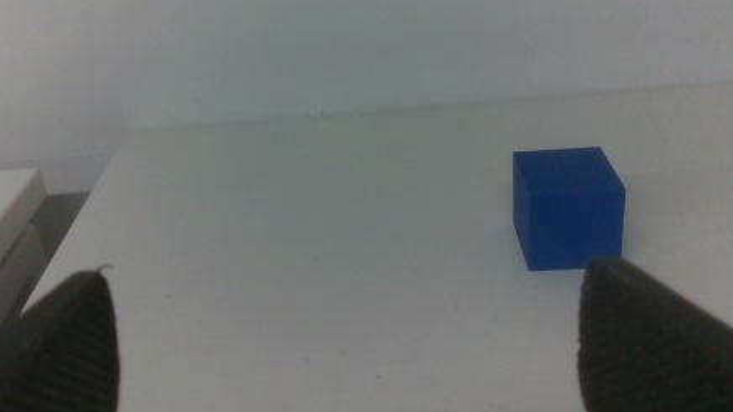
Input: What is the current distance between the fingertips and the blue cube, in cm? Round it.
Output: 31
